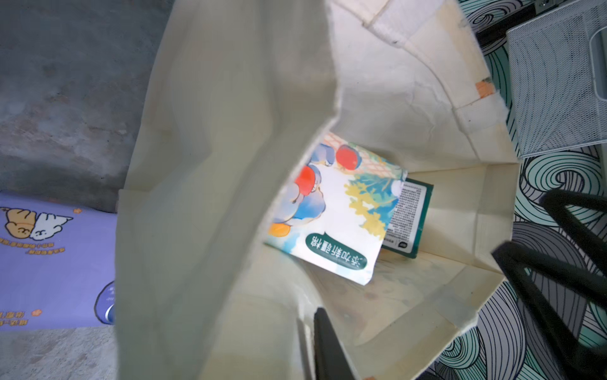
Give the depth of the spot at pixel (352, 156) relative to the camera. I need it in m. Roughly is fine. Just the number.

0.16

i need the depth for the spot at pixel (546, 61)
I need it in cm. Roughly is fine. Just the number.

48

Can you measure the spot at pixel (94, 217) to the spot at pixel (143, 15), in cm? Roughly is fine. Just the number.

26

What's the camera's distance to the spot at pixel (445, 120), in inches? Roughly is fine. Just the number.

9

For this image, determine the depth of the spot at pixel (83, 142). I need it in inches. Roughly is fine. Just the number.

9

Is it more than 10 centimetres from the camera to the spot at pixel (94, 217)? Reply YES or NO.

YES

